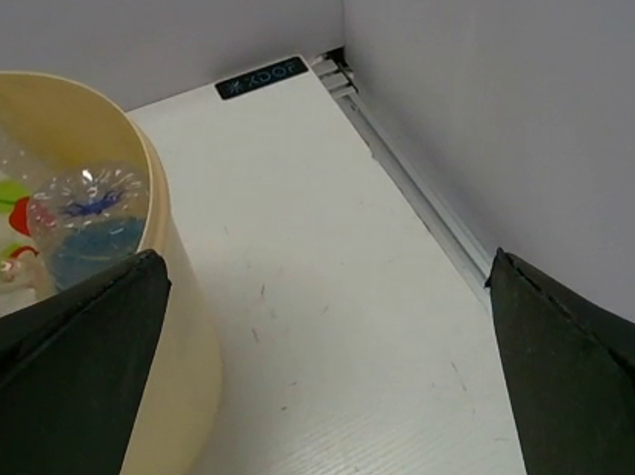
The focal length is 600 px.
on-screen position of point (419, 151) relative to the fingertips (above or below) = above
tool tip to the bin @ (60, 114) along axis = 7.7 inches
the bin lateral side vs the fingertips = left
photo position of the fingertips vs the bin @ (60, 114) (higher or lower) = lower
